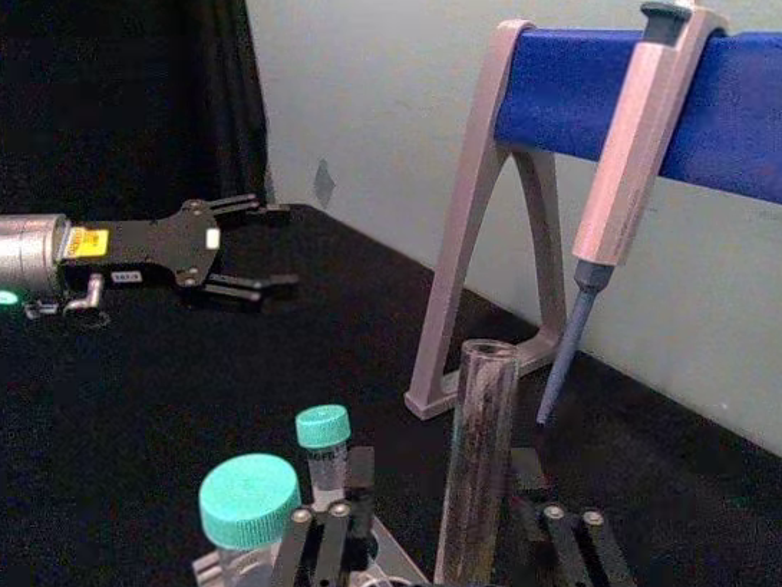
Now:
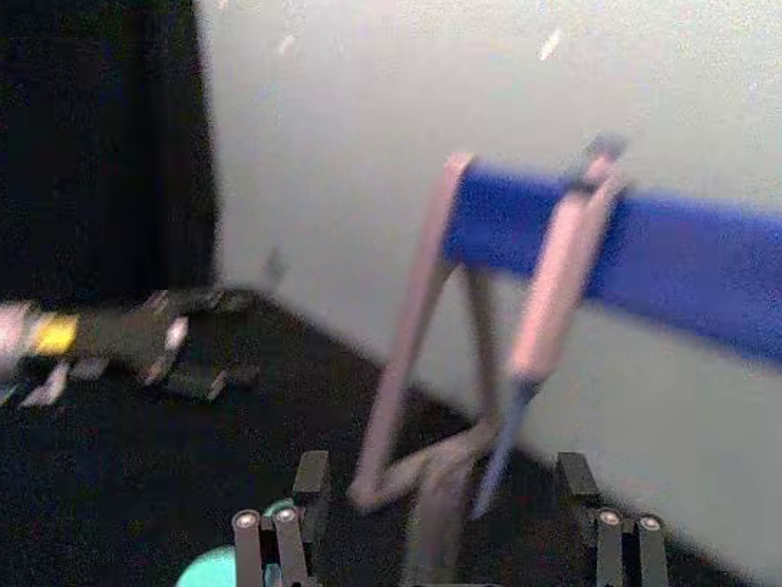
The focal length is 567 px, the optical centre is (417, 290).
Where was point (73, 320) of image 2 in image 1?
[107, 226]
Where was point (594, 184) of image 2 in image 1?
[682, 16]
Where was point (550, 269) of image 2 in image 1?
[622, 134]
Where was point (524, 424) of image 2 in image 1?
[589, 328]
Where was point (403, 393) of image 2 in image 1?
[457, 295]
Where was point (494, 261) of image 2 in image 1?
[554, 139]
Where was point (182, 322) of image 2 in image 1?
[219, 225]
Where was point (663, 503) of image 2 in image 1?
[745, 413]
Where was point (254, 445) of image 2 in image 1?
[305, 355]
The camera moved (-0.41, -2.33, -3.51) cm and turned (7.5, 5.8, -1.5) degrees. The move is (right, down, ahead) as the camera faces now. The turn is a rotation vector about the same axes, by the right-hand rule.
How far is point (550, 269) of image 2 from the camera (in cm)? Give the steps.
In image 1: (622, 134)
Lens distortion: small
With the camera's turn undone = (622, 134) rotated by (-7.5, -5.8, 1.5) degrees = (558, 219)
Parallax in y = 219 − 269 = -50 px
Pixels from centre = 219 − 290 = -71 px
Depth = (focal length × move down − pixels from centre × move ahead) ÷ parallax = (567 × (-2.33) − (-71) × (-3.51)) ÷ (-50) = (-1321.11 − 249.21) ÷ (-50) = -1570.32 ÷ (-50) = 31.4 cm
